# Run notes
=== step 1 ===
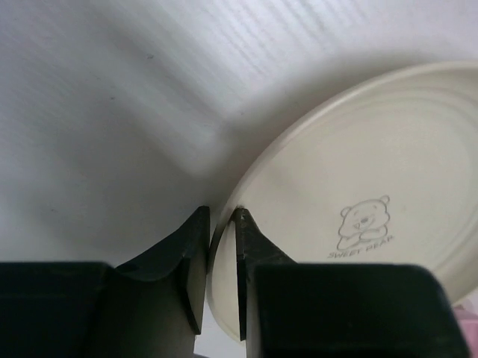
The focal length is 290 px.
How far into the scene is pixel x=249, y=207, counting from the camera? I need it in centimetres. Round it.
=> 15 cm.
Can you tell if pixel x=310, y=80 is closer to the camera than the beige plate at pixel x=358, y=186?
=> Yes.
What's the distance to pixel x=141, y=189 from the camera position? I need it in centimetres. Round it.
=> 14 cm.
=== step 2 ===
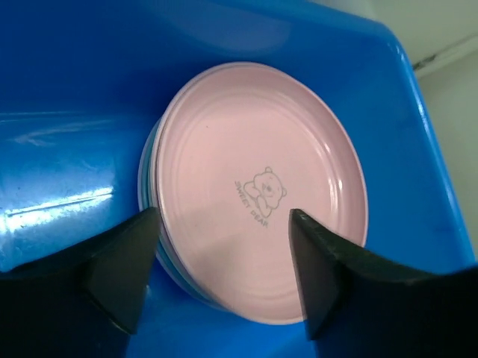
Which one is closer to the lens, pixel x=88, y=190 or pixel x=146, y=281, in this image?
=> Pixel x=146, y=281.
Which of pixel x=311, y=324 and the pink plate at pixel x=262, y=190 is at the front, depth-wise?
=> Pixel x=311, y=324.
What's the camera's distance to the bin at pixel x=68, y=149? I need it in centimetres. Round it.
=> 21 cm.
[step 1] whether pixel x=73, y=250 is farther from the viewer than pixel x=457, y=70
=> Yes.
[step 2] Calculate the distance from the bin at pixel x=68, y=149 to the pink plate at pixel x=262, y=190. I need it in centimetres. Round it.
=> 15 cm.
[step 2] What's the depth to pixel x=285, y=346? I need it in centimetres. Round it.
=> 27 cm.
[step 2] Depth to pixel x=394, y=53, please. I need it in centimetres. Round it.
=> 29 cm.
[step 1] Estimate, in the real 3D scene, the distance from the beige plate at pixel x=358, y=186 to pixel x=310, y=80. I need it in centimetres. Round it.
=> 6 cm.
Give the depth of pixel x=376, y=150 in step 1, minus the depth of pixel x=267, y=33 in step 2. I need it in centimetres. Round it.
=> -8 cm.
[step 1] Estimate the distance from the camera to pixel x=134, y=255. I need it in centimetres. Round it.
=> 16 cm.
